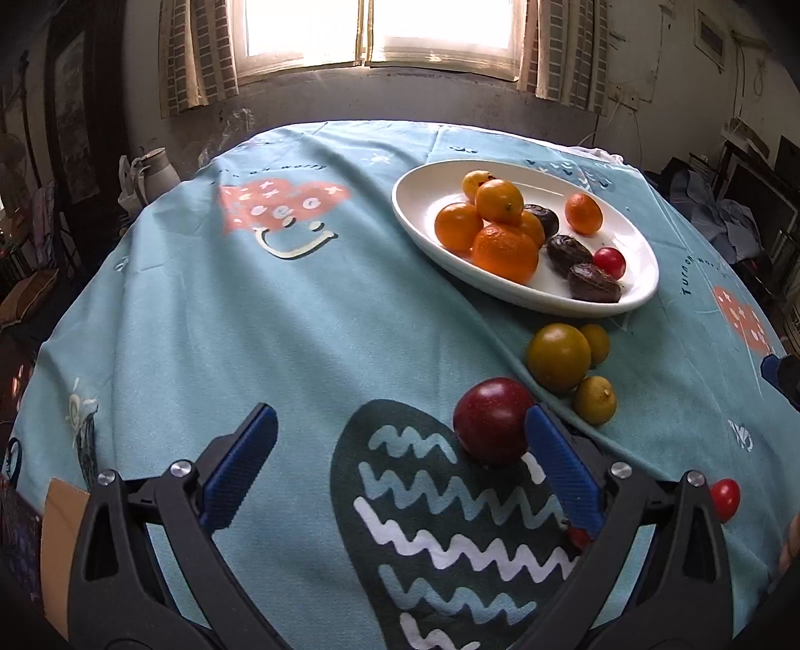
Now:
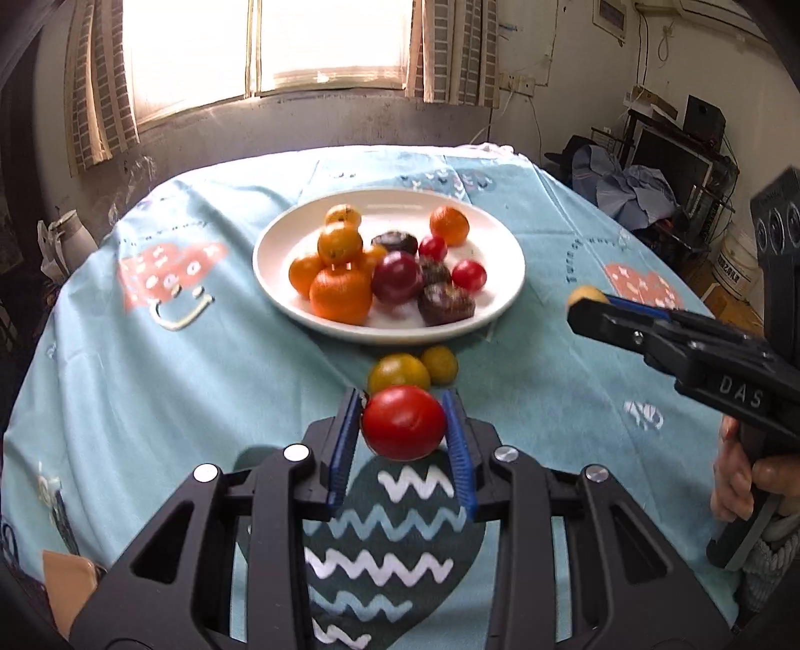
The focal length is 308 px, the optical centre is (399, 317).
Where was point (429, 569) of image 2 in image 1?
[559, 565]
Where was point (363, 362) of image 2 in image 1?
[511, 325]
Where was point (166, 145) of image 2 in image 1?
[266, 100]
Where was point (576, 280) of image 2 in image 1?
[690, 293]
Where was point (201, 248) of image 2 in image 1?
[320, 186]
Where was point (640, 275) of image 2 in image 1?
[739, 303]
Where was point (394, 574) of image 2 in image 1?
[524, 568]
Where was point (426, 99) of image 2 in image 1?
[539, 95]
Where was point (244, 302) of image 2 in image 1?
[374, 243]
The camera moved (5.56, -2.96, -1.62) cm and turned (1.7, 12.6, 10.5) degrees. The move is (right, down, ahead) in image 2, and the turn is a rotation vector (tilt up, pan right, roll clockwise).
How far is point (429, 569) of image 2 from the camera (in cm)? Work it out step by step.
In image 1: (559, 565)
Lens distortion: too large to triangulate
Estimated depth: about 12.0 cm
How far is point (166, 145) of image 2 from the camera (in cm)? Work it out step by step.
In image 1: (266, 100)
Lens distortion: too large to triangulate
Estimated depth: about 74.6 cm
